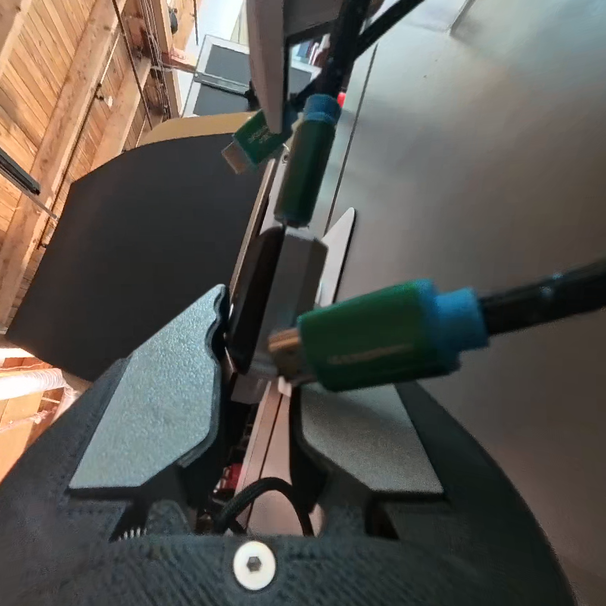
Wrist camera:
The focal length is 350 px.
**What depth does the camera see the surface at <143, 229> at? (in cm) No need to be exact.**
The estimated depth of the surface at <143, 229> from the camera is 38 cm.

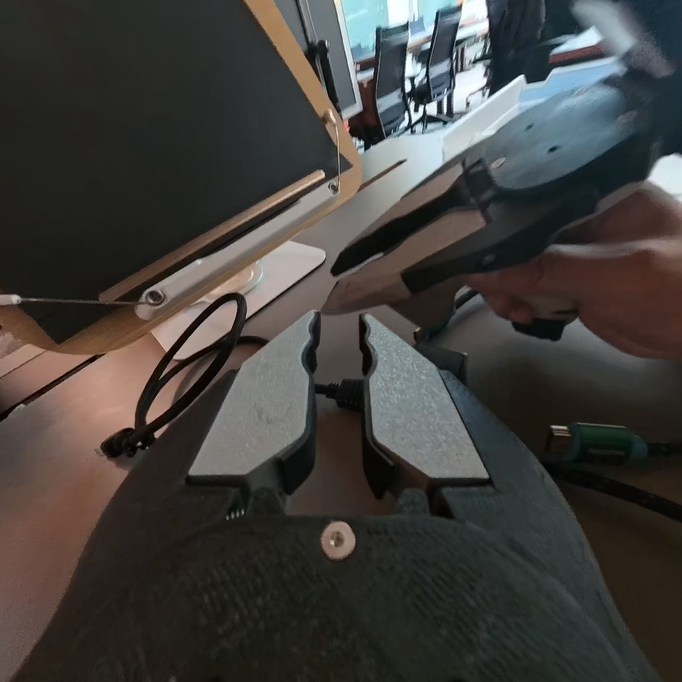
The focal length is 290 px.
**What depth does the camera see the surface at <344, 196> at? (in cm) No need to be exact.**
The estimated depth of the surface at <344, 196> from the camera is 31 cm.

